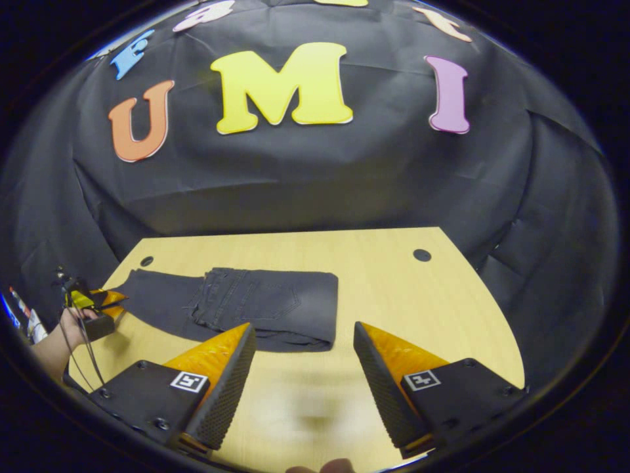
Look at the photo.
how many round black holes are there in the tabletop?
two holes
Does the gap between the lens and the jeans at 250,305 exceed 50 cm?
Nope.
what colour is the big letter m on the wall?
the letter m is yellow.
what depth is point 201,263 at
55.4 cm.
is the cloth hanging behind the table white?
no, the cloth behind the table is black.
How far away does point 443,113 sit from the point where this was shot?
43.4 cm.
